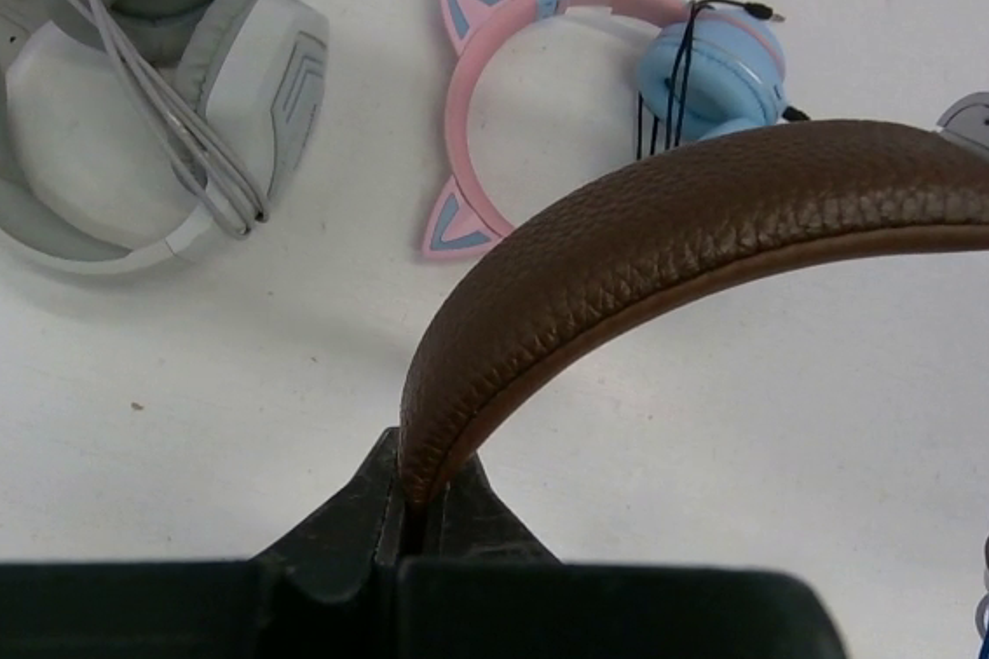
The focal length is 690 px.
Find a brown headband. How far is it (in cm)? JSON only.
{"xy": [696, 222], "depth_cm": 8.2}
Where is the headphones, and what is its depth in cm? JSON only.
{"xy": [211, 13], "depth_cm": 32.3}
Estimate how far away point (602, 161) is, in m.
0.447
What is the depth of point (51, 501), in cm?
39.2
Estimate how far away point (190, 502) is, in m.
0.404
